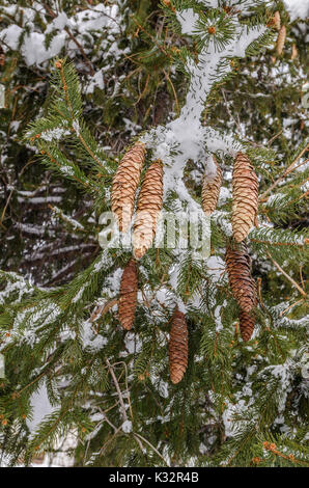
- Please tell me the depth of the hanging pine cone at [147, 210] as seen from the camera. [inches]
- around 23.8 in
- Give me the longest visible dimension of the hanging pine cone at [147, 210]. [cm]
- around 13.0 cm
